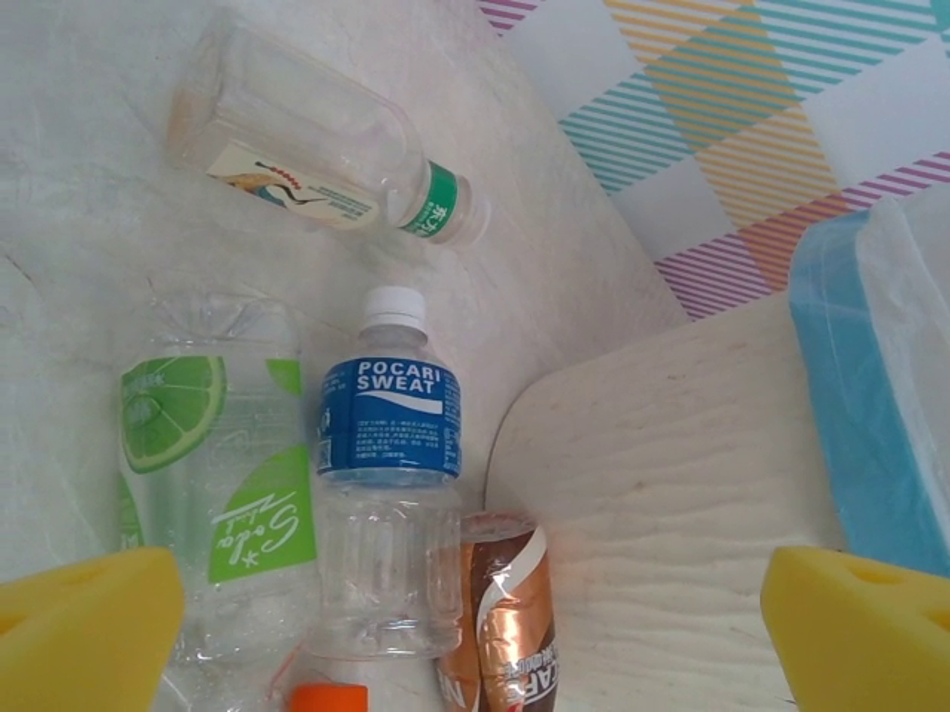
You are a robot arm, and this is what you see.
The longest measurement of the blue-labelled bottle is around 155 mm.
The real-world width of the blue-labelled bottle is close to 58 mm.
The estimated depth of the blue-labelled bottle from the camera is 237 mm.
